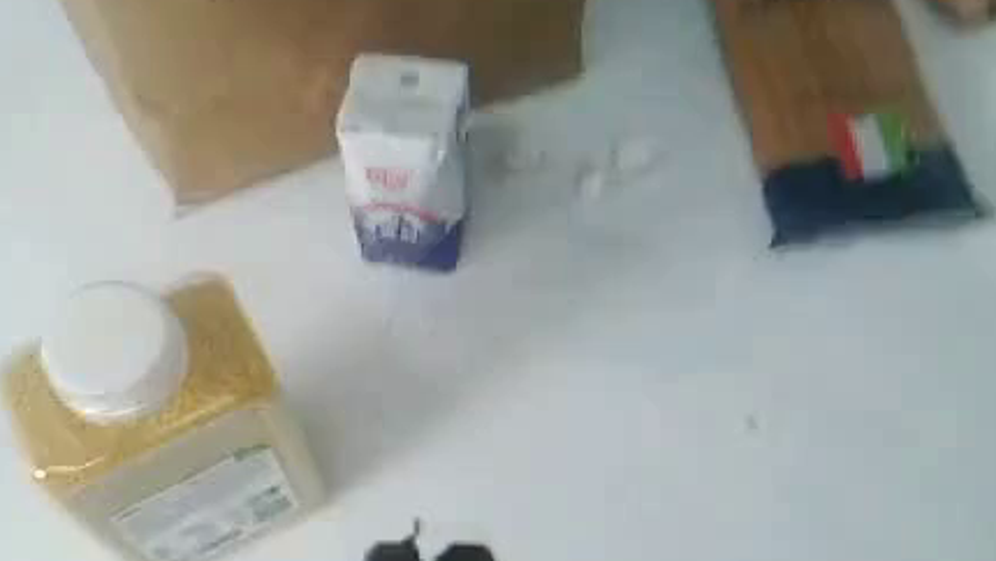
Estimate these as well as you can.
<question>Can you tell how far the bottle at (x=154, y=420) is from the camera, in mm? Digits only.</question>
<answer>345</answer>
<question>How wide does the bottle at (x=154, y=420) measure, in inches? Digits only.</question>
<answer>3.1</answer>
